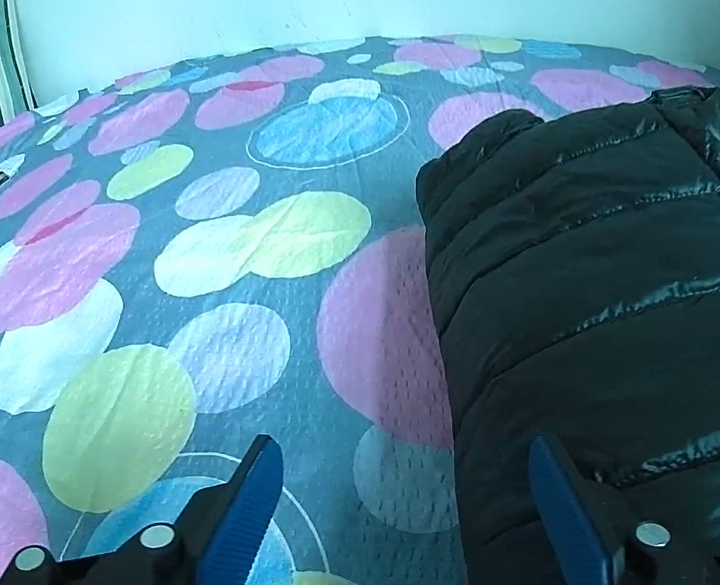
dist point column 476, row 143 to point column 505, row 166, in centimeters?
They're about 5.0 centimeters apart.
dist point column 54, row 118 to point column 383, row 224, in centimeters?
They're about 77.1 centimeters apart.
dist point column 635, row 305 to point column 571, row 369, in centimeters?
They're about 2.9 centimeters apart.
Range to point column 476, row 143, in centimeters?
Roughly 25.2 centimeters.
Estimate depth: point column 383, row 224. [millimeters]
About 334 millimeters.
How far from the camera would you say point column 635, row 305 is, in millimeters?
Estimated at 122 millimeters.
